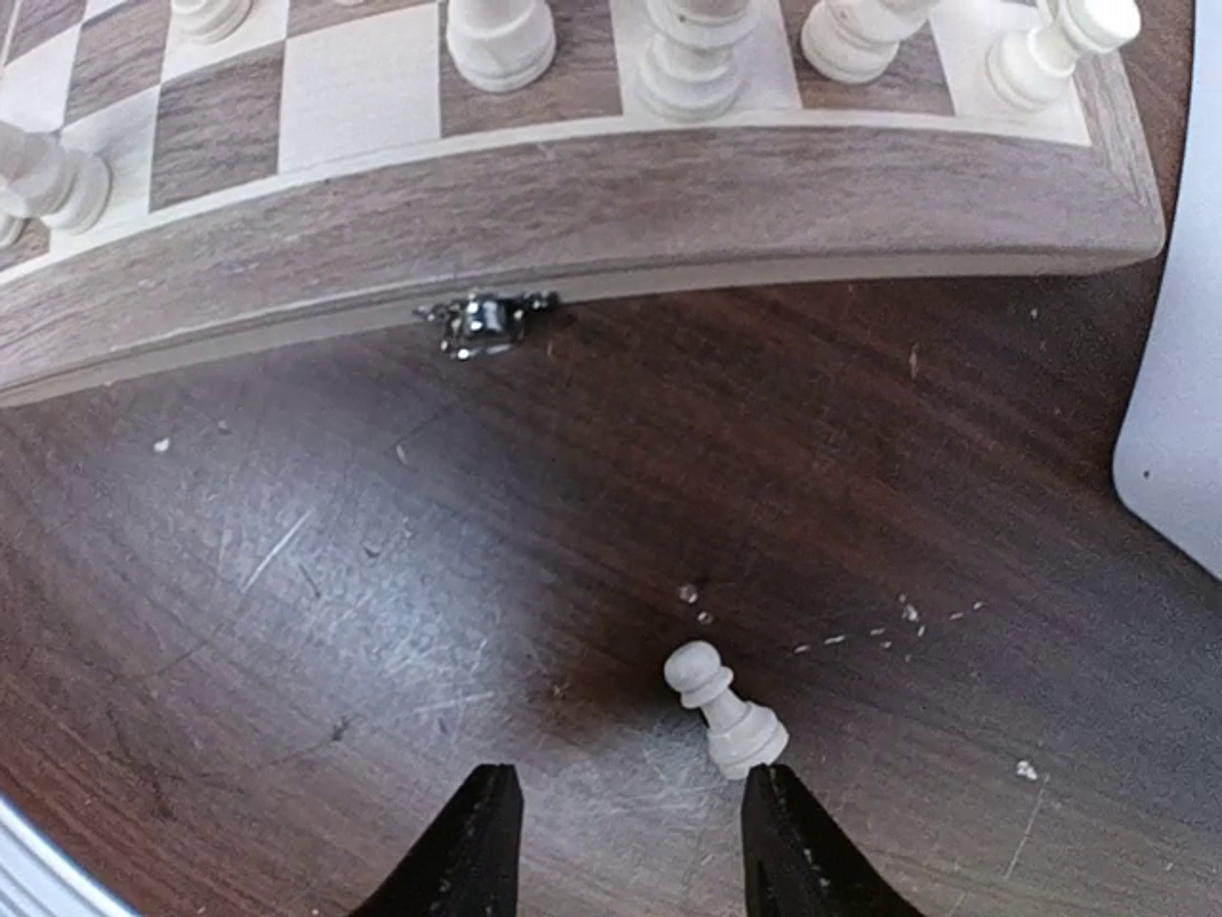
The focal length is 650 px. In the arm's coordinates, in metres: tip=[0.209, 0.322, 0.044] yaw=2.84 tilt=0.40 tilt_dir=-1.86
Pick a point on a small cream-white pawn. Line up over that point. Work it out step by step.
Small cream-white pawn: at (749, 736)
Going straight down, the gripper lands at: (631, 716)
Gap right in the image ~ 0.024 m
Gap up in the image ~ -0.004 m
Image right, in the arm's axes = (cos(yaw), sin(yaw)) = (cos(2.84), sin(2.84)) = (-0.955, 0.297)
Image up, in the arm's axes = (-sin(yaw), cos(yaw)) = (-0.297, -0.955)
Move = gap right * image right + gap up * image up = 0.024 * (-0.955, 0.297) + (-0.004) * (-0.297, -0.955) = (-0.022, 0.011) m
Target = tip + move = (0.209, 0.322) + (-0.022, 0.011) = (0.187, 0.333) m
Distance to move = sqrt((-0.022)**2 + 0.011**2) = 0.025 m
Already lined up (within 0.02 m)? 0.025 >= 0.02, so no
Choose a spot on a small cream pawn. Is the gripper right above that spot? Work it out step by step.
Small cream pawn: at (850, 37)
Going straight down, the gripper lands at: (631, 716)
Gap right in the image ~ 0.038 m
Gap up in the image ~ 0.120 m
Image right, in the arm's axes = (cos(yaw), sin(yaw)) = (cos(2.84), sin(2.84)) = (-0.955, 0.297)
Image up, in the arm's axes = (-sin(yaw), cos(yaw)) = (-0.297, -0.955)
Move = gap right * image right + gap up * image up = 0.038 * (-0.955, 0.297) + 0.120 * (-0.297, -0.955) = (-0.072, -0.103) m
Target = tip + move = (0.209, 0.322) + (-0.072, -0.103) = (0.137, 0.219) m
Distance to move = sqrt((-0.072)**2 + (-0.103)**2) = 0.126 m
Lined up (within 0.02 m)? 0.126 >= 0.02, so no
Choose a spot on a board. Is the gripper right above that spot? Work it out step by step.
Board: at (316, 180)
Going straight down, the gripper lands at: (631, 716)
Gap right in the image ~ -0.052 m
Gap up in the image ~ 0.102 m
Image right, in the arm's axes = (cos(yaw), sin(yaw)) = (cos(2.84), sin(2.84)) = (-0.955, 0.297)
Image up, in the arm's axes = (-sin(yaw), cos(yaw)) = (-0.297, -0.955)
Move = gap right * image right + gap up * image up = -0.052 * (-0.955, 0.297) + 0.102 * (-0.297, -0.955) = (0.019, -0.113) m
Target = tip + move = (0.209, 0.322) + (0.019, -0.113) = (0.228, 0.209) m
Distance to move = sqrt(0.019**2 + (-0.113)**2) = 0.115 m
Lined up (within 0.02 m)? 0.115 >= 0.02, so no
